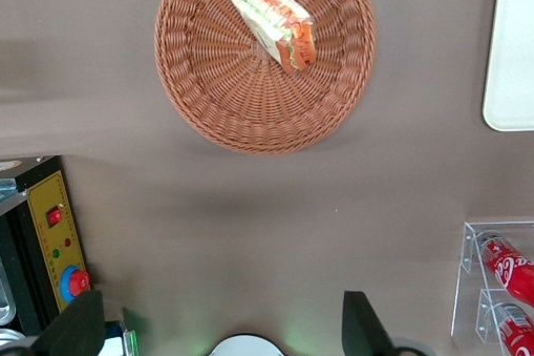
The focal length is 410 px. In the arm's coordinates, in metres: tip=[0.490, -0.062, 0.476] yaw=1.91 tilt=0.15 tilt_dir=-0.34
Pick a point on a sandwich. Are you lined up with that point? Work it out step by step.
Sandwich: at (274, 18)
Spot straight below the gripper: (276, 115)
Offset right in the picture: about 0.002 m
Offset up in the picture: about 0.129 m
Picture right, in the arm's axes = (cos(yaw), sin(yaw)) = (cos(1.91), sin(1.91)) = (-0.333, 0.943)
Picture up, in the arm's axes = (-sin(yaw), cos(yaw)) = (-0.943, -0.333)
Move = offset right * picture right + offset up * picture up = 0.002 * (-0.333, 0.943) + 0.129 * (-0.943, -0.333) = (-0.122, -0.041) m
Target = tip + move = (0.490, -0.062) + (-0.122, -0.041) = (0.368, -0.103) m
Length of the move = sqrt((-0.122)^2 + (-0.041)^2) = 0.129 m
Lined up (within 0.02 m)? 0.129 >= 0.02, so no
